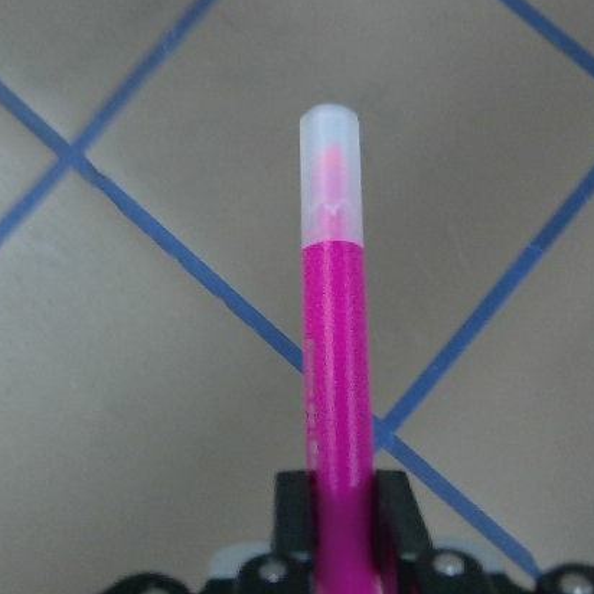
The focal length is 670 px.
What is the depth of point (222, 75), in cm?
39.6
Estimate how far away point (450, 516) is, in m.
0.369
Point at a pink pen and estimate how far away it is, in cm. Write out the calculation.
Location: (340, 466)
Opposite edges: (304, 363), (366, 361)
Size in the image = sqrt((366 - 304)**2 + (363 - 361)**2) = 62 px
Real size ~ 1.5 cm
Distance = focal length * real size / size in the image = 670 * 1.5 / 62 = 16.2 cm
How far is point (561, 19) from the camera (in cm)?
39.3
